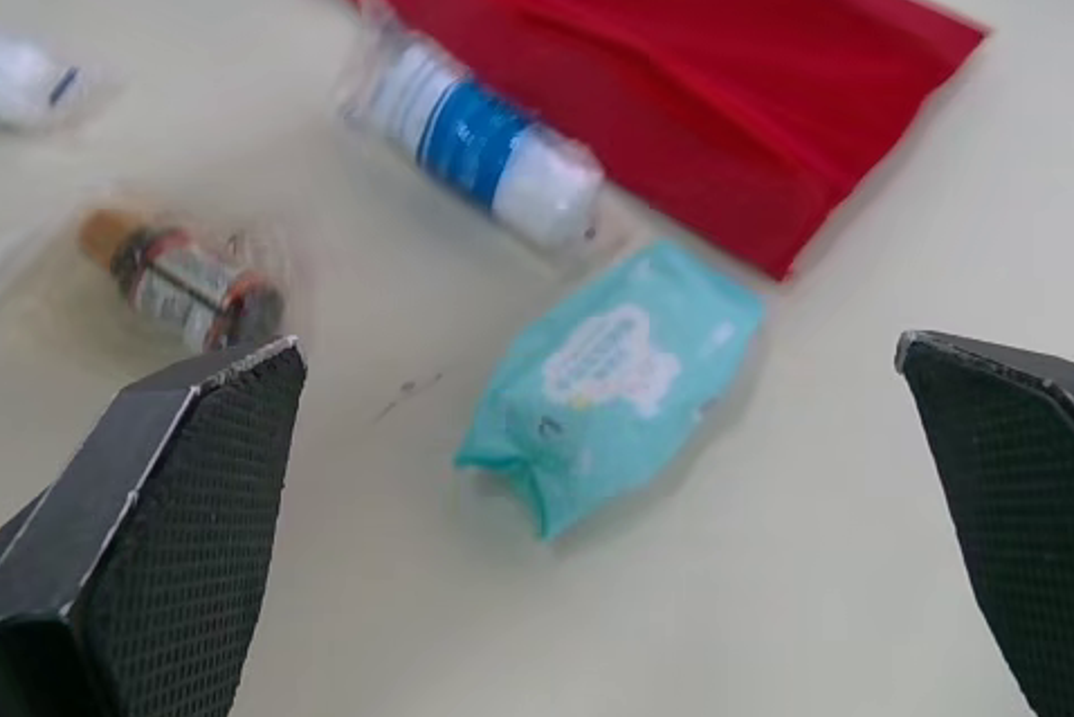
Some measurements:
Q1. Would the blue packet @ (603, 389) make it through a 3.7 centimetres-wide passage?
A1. no

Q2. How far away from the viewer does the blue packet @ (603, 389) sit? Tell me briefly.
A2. The estimated depth of the blue packet @ (603, 389) from the camera is 23.0 centimetres.

